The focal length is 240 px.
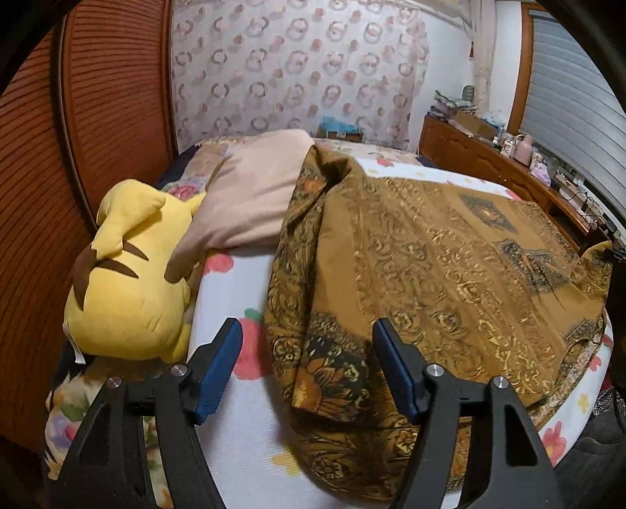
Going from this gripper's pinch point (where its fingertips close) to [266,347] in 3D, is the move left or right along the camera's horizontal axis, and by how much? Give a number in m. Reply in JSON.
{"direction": "left", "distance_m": 0.025}

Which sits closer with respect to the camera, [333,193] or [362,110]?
[333,193]

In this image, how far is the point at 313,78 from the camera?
1566 mm

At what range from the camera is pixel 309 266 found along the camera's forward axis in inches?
6.97

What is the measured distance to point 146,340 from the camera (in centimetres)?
28.0

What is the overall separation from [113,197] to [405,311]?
488 mm

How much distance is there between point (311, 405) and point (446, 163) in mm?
2215

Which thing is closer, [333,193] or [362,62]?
[333,193]

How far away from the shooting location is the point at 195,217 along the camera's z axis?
22.7 centimetres

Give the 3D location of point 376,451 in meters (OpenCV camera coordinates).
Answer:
(0.035, 0.093, 0.090)

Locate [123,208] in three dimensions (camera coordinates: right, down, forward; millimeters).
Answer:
(-319, -97, 327)

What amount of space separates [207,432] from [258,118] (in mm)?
2144

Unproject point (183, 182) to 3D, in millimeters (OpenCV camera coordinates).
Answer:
(-434, -288, 746)

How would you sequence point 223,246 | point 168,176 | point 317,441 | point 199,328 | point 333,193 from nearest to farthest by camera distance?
point 317,441, point 199,328, point 223,246, point 333,193, point 168,176

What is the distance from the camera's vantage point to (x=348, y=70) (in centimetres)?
152.9

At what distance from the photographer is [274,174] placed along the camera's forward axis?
25.5 cm

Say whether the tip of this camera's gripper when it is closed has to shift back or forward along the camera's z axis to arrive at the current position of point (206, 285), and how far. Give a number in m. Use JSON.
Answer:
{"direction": "forward", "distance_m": 0.045}

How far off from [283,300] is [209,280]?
6.6 centimetres

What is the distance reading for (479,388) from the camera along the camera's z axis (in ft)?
0.204

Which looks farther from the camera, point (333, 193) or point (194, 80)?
point (194, 80)

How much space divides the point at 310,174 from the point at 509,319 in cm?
24.6

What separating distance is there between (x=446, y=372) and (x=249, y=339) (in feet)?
0.382

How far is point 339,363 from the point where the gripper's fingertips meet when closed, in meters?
0.029

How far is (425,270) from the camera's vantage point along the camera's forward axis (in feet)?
0.624

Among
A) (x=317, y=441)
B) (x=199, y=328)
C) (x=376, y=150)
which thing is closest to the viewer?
(x=317, y=441)

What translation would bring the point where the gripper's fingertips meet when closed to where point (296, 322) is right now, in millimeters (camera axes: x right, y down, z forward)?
(-6, 2, 18)

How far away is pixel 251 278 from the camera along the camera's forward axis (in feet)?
0.604
